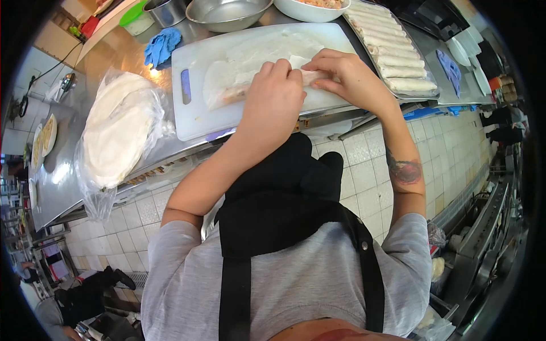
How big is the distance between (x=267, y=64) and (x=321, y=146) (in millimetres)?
990

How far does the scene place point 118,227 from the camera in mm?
1207

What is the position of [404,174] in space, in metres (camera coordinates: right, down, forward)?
(0.251, -0.005, 0.245)

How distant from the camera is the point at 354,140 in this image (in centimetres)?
112.9

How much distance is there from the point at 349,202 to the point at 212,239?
1.176m

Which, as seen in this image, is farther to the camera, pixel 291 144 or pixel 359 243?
pixel 291 144

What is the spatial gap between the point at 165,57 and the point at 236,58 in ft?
0.516

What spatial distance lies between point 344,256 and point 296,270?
2.71 inches

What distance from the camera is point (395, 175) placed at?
26.4cm

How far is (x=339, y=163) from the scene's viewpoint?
2.255 ft

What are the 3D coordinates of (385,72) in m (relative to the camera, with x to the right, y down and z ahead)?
(0.250, -0.220, 0.255)

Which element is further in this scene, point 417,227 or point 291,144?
point 291,144

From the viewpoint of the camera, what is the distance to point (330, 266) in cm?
18.3

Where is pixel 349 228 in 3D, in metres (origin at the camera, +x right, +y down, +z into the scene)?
(0.120, 0.074, 0.225)

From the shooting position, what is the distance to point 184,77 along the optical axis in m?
0.262

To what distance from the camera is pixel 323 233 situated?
0.217 m

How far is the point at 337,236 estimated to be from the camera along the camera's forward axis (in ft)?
0.716

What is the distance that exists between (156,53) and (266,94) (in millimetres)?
280

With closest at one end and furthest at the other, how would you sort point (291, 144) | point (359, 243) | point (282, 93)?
point (282, 93), point (359, 243), point (291, 144)

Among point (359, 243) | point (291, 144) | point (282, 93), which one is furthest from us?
point (291, 144)

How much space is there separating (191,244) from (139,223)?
1.309m

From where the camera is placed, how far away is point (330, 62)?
0.192 metres
